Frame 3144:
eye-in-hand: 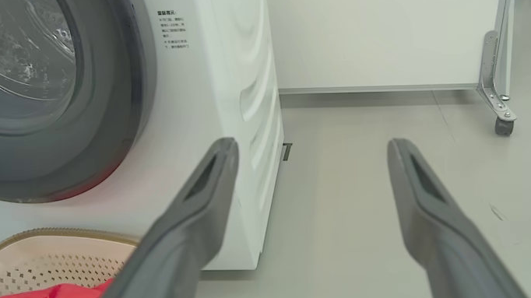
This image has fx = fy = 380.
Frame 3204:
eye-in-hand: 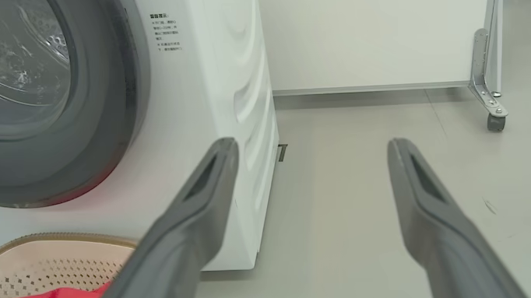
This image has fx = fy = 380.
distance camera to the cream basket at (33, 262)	67.7cm
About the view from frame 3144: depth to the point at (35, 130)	57.1cm
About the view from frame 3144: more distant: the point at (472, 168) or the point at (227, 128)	the point at (472, 168)
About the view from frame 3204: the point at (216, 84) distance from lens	52.9cm
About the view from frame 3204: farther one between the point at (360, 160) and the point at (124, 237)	the point at (360, 160)
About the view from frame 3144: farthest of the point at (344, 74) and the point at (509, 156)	the point at (344, 74)
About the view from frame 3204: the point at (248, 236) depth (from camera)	67.5cm
